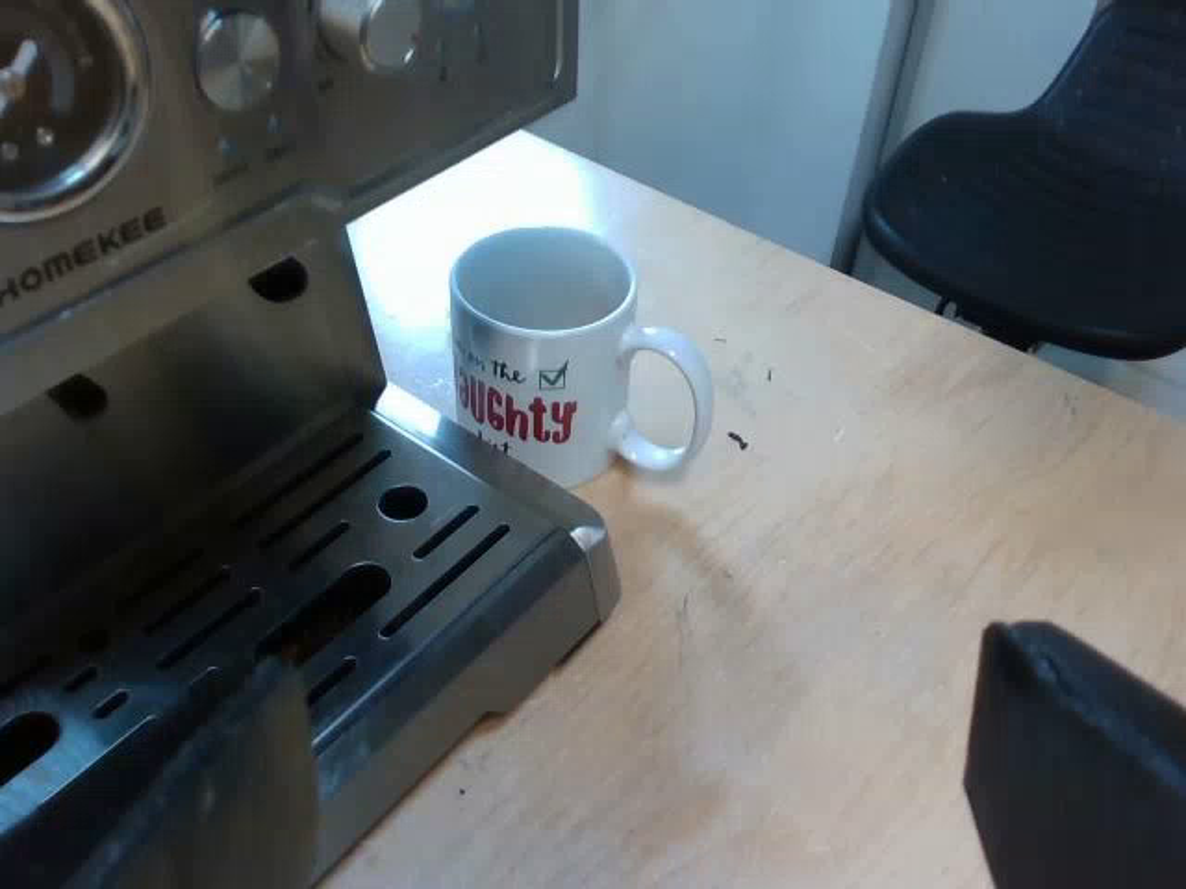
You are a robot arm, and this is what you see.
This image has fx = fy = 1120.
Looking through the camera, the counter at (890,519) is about 52.2cm away.
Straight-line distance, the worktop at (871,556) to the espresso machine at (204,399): 28.9cm.
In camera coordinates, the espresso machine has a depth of 40.2cm.
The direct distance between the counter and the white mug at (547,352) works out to 18.3cm.
